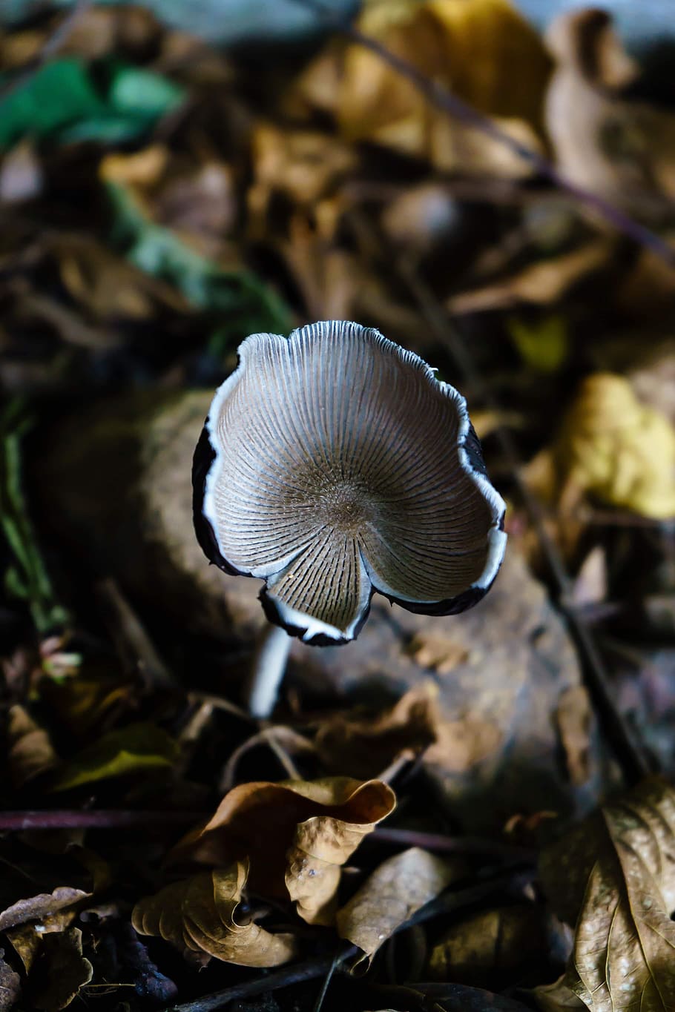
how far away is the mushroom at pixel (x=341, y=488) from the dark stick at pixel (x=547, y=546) roughly 7.9 cm
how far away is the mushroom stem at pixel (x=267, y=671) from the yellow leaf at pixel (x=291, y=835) roughly 2.6 cm
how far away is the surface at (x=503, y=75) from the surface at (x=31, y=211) roughly 11.2 cm
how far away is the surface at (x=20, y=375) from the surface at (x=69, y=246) roughly 3.4 cm
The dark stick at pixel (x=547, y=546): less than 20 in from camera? yes
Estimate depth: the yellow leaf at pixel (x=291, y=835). Maybe 19.5 cm.
